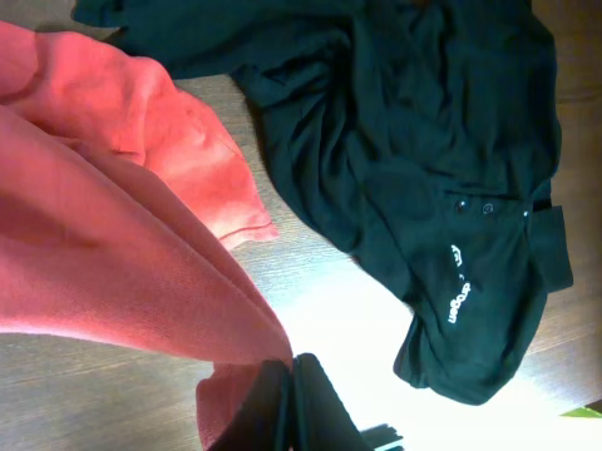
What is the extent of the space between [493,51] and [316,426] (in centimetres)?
47.1

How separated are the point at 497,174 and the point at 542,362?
0.803 feet

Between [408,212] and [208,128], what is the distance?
0.21 metres

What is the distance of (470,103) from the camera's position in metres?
0.44

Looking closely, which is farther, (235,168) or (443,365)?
(443,365)

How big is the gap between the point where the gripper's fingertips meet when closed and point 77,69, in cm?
29.6

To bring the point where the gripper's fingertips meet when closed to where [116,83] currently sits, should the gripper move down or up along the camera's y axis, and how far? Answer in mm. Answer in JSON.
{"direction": "up", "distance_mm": 142}

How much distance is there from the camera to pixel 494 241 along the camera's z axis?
46.3 cm

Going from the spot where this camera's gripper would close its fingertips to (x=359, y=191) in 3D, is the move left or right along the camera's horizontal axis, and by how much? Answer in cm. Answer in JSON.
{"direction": "right", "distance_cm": 6.0}

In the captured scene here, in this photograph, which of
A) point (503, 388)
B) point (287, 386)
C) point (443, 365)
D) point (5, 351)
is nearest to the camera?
point (287, 386)

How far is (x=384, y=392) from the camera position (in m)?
0.44

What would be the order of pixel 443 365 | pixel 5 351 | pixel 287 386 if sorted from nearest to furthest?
1. pixel 287 386
2. pixel 5 351
3. pixel 443 365

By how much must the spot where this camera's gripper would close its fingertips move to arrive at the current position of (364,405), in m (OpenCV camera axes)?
(0.069, 0.155, 0.335)

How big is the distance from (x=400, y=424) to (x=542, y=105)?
372mm

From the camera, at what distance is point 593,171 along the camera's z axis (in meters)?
0.52

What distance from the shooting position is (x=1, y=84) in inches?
11.10

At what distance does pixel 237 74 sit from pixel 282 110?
51 millimetres

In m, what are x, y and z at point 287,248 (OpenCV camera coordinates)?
(-0.013, 0.022, 0.394)

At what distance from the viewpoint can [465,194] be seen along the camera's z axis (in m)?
0.45

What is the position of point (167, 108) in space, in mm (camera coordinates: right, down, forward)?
(-105, -92, 316)

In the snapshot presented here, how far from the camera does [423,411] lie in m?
0.45

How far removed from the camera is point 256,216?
0.36m

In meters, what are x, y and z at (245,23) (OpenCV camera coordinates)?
(-0.049, -0.177, 0.353)

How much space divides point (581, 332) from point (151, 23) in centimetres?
60.2

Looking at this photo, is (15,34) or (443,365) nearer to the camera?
(15,34)

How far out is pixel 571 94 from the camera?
1.628 feet

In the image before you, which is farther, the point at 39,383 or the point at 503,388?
the point at 503,388
